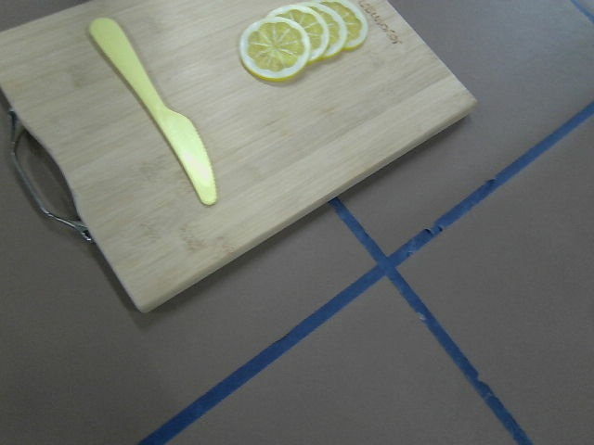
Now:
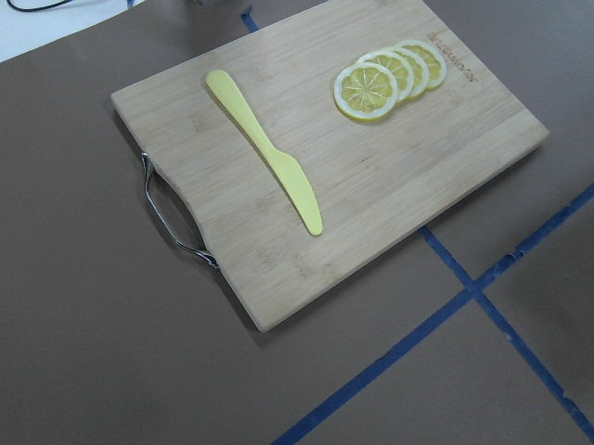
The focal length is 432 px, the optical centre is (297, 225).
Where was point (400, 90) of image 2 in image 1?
[313, 48]
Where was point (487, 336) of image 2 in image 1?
[398, 316]
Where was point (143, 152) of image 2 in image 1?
[10, 108]
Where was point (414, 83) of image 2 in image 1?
[329, 42]
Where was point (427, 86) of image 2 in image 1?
[344, 46]
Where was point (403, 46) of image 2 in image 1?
[321, 2]
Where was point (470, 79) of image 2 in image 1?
[393, 41]
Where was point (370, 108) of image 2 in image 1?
[279, 66]
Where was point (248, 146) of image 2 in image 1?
[136, 104]
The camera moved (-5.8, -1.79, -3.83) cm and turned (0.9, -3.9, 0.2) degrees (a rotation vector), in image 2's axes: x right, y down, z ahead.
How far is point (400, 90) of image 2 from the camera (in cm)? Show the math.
Match in image 1: (313, 48)
Lens distortion: small
With the camera's turn undone = (313, 48) rotated by (-0.9, 3.9, -0.2) degrees = (342, 55)
Shift in x = 342 - 400 = -58 px
Pixels from centre = 342 - 297 = 45 px
Depth = (focal length * move right - pixels from centre * move ahead) / shift = (432 * (-5.8) - 45 * (-3.83)) / (-58) = (-2505.6 - (-172.35)) / (-58) = -2333.25 / (-58) = 40.2 cm
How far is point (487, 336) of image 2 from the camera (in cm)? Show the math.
Match in image 1: (398, 316)
Lens distortion: small
With the camera's turn undone = (398, 316) rotated by (-0.9, 3.9, -0.2) degrees = (430, 324)
Shift in x = 430 - 487 = -57 px
Pixels from centre = 430 - 297 = 133 px
Depth = (focal length * move right - pixels from centre * move ahead) / shift = (432 * (-5.8) - 133 * (-3.83)) / (-57) = (-2505.6 - (-509.39)) / (-57) = -1996.21 / (-57) = 35.0 cm
